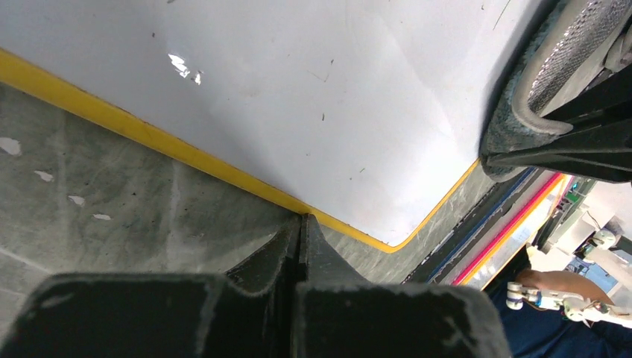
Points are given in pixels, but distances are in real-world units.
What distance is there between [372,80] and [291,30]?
44 mm

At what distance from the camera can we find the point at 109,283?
34 mm

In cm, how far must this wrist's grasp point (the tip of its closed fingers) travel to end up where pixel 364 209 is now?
4.9

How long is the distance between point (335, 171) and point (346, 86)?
0.136ft

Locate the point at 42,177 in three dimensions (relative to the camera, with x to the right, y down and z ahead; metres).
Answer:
(-0.067, -0.001, 0.078)

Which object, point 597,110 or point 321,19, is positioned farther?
point 597,110

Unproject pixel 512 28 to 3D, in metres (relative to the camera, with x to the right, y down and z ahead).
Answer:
(0.101, -0.078, 0.163)

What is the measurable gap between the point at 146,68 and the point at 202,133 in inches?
0.95

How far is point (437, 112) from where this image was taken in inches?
6.70

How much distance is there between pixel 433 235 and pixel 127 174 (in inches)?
10.72

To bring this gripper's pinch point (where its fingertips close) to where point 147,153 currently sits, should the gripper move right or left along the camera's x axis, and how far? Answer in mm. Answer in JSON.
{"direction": "left", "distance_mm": 42}

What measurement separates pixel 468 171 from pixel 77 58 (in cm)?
24.2

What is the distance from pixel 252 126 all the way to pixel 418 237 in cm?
21.5

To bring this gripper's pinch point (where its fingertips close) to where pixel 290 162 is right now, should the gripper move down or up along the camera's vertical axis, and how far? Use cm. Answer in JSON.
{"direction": "up", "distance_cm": 2.5}

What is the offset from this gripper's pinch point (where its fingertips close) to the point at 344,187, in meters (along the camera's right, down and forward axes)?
(0.021, -0.014, 0.010)

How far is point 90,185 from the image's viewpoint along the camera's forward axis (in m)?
0.087

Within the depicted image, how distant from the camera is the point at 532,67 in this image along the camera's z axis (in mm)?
171

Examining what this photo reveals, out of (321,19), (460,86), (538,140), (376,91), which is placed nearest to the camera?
(321,19)

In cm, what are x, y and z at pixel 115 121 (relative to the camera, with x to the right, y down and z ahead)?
(-5.0, -1.5, 8.0)

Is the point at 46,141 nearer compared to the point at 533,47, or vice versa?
the point at 46,141

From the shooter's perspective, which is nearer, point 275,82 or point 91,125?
point 91,125

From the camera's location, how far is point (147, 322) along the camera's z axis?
0.102 ft

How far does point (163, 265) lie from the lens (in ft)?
0.392

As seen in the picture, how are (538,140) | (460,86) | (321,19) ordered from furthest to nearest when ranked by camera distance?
(538,140), (460,86), (321,19)

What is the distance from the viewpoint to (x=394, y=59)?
128mm

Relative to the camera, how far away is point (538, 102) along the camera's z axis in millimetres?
209

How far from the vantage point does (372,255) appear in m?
0.239
